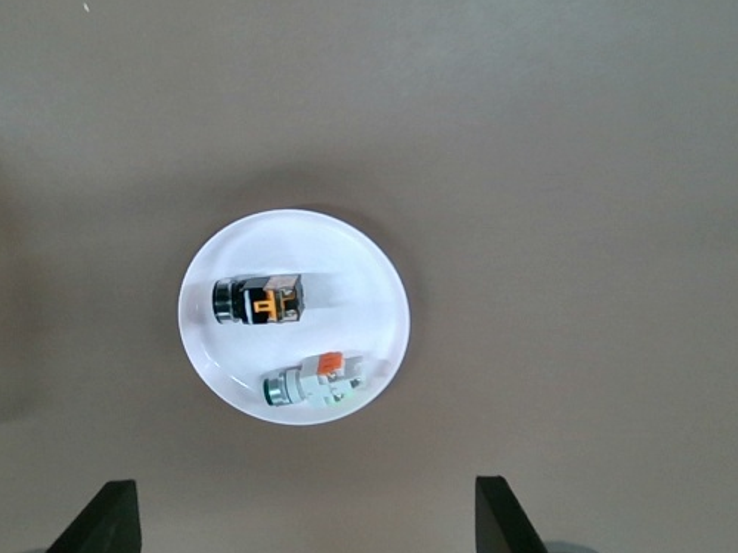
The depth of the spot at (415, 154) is 0.427 metres.
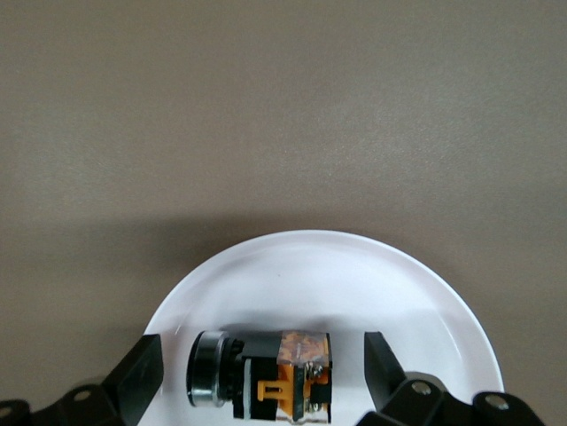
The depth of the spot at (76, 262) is 0.193 metres.
